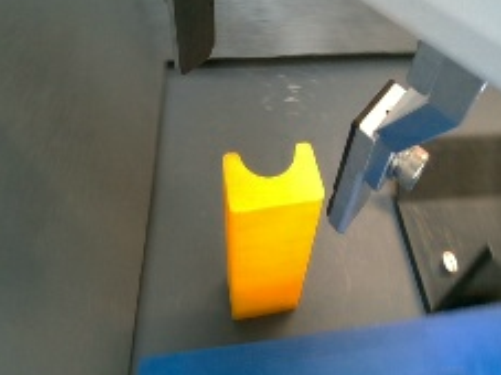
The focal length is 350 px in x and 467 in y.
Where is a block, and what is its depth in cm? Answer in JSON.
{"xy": [272, 223], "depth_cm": 17.7}
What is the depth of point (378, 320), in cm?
24.4
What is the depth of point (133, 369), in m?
0.227
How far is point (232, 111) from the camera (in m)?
0.343
